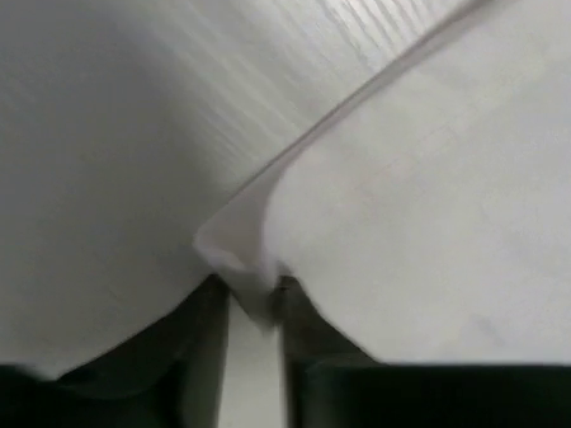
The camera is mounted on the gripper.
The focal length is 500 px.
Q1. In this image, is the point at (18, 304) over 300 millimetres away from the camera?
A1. no

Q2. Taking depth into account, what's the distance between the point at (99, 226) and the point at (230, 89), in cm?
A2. Approximately 5.0 centimetres.

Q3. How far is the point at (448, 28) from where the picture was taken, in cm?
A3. About 12.1 centimetres.

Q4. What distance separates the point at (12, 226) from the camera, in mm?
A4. Depth: 125 millimetres.

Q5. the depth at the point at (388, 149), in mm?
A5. 134 millimetres from the camera.

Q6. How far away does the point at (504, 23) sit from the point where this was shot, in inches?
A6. Depth: 4.9 inches.

